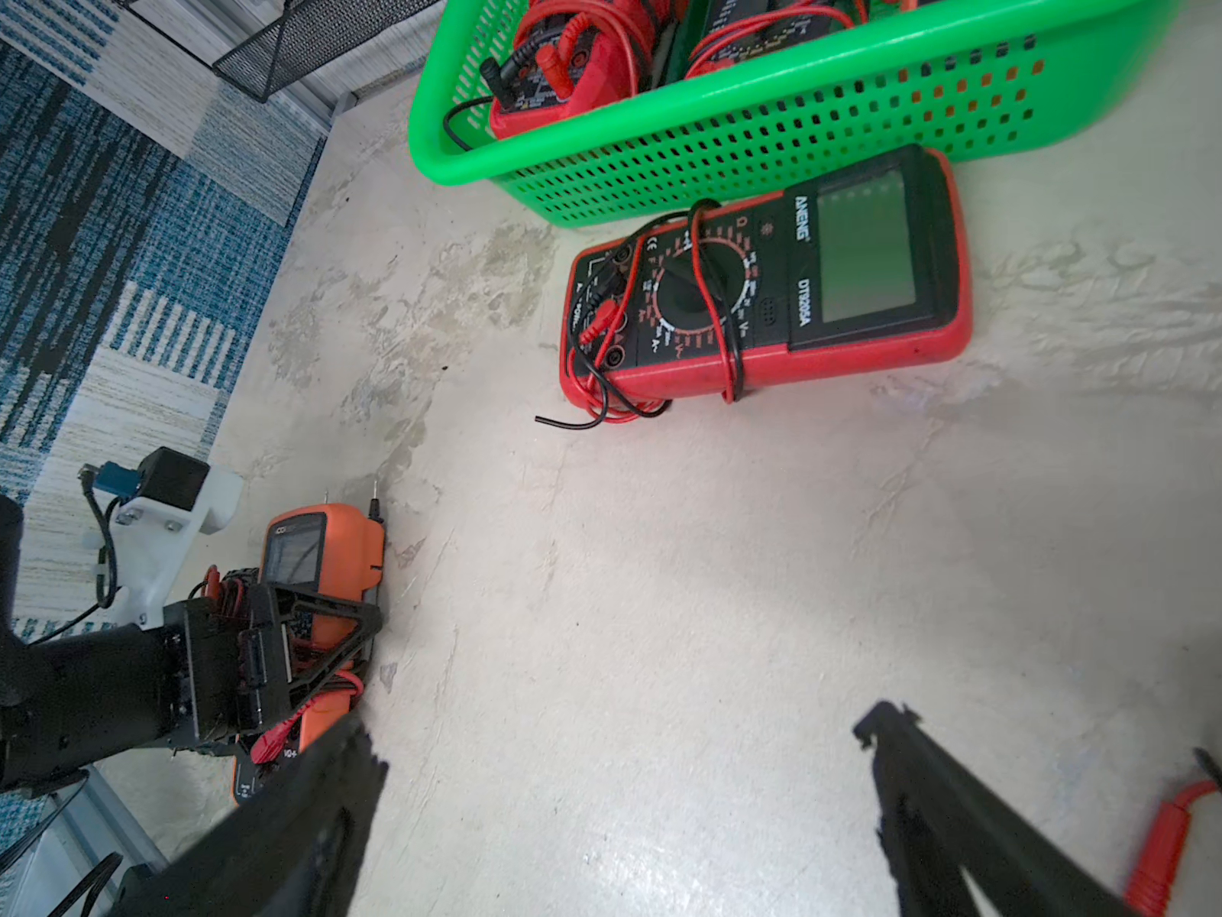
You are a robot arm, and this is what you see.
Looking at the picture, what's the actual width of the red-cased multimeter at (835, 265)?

0.09 meters

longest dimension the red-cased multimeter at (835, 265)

It's about 0.18 meters long.

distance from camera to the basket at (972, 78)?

Somewhere near 0.18 meters.

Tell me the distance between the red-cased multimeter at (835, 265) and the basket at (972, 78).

The distance is about 0.07 meters.

